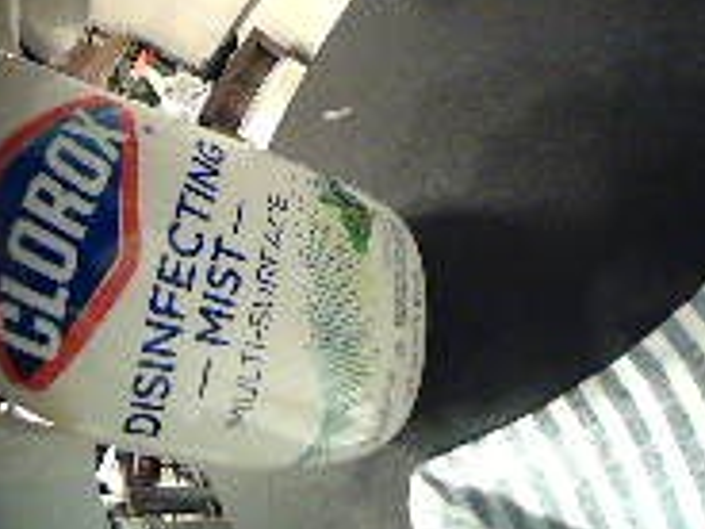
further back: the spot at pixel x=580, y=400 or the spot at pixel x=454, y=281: The spot at pixel x=454, y=281
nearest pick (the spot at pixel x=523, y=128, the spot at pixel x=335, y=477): The spot at pixel x=523, y=128
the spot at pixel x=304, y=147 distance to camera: 24.5 cm
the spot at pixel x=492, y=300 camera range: 9.3 cm
